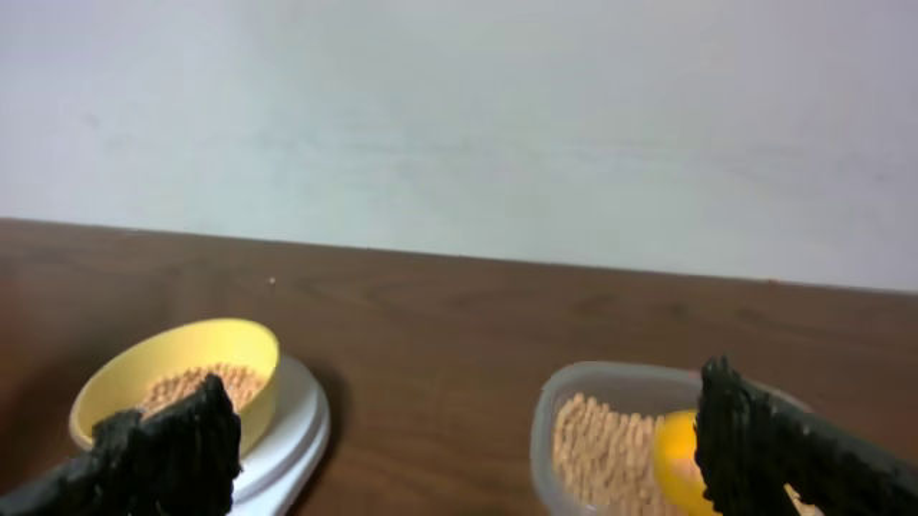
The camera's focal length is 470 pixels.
Q1. left or right to line up w/ the scale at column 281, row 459? Reply in plain English.
A1. Going by the photo, left.

Q2. Up or down, and how much, to bring the fingers in line with the scale in the wrist camera picture? Reply in plain English.
A2. You need 17.2cm down.

Q3. which way to nudge the arm for the pale-yellow bowl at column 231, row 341, left or right
Reply in plain English.
A3. My answer: left.

Q4. How far ahead along the tool axis is the scale from the TCP? Reply in plain English.
A4. Looks like 14.4cm.

Q5. The pale-yellow bowl — depth? Reply in plain English.
A5. It's roughly 34.6cm from the lens.

